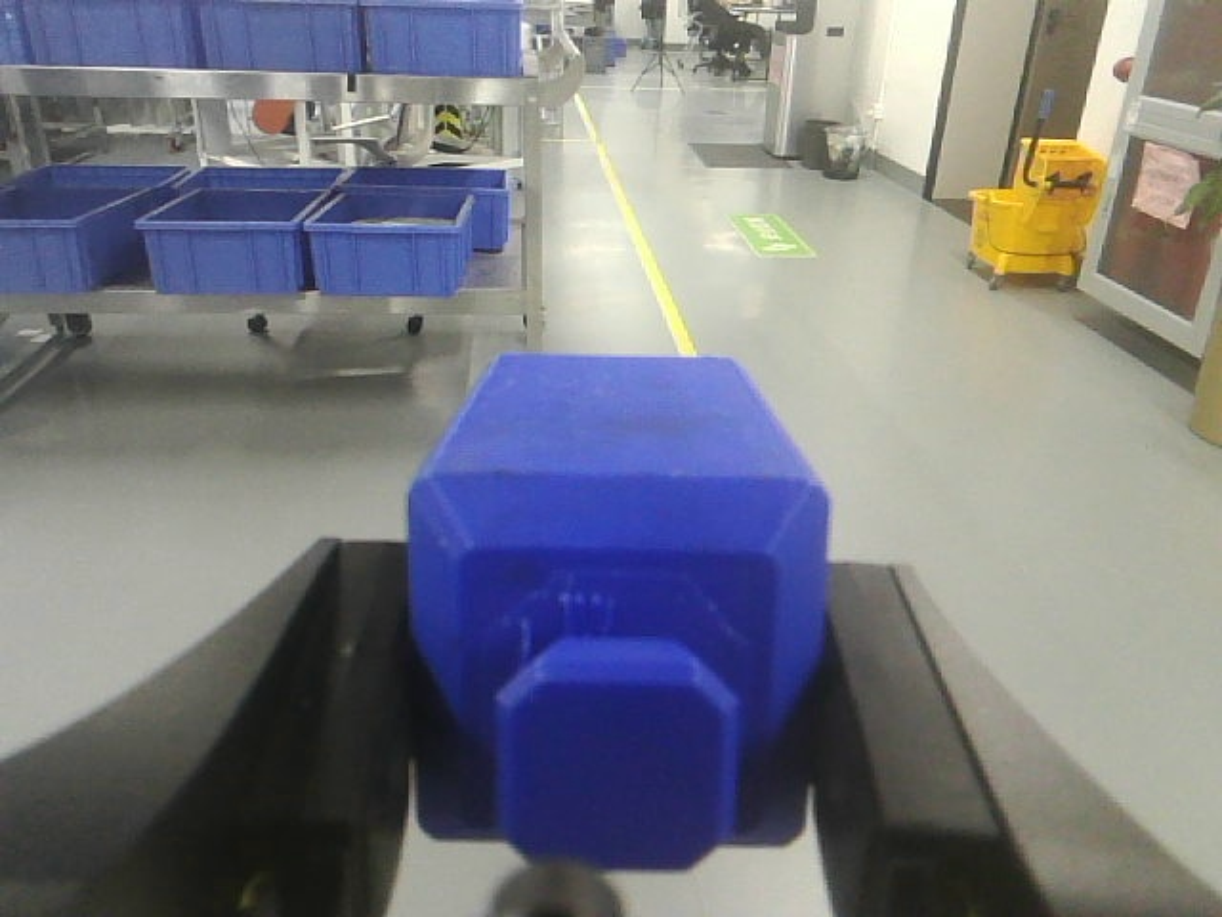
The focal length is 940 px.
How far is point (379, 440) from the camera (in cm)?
241.2
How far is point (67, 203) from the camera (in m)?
2.599
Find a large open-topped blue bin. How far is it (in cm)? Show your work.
Position in the image: (617, 514)
Edge pixels: (413, 608), (823, 615)
Size in the image = sqrt((823 - 413)^2 + (615 - 608)^2) = 410 px
True size: about 4.0 cm
Depth = focal length * true size / size in the image = 940 * 4.0 / 410 = 9.2 cm
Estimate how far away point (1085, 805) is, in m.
0.070
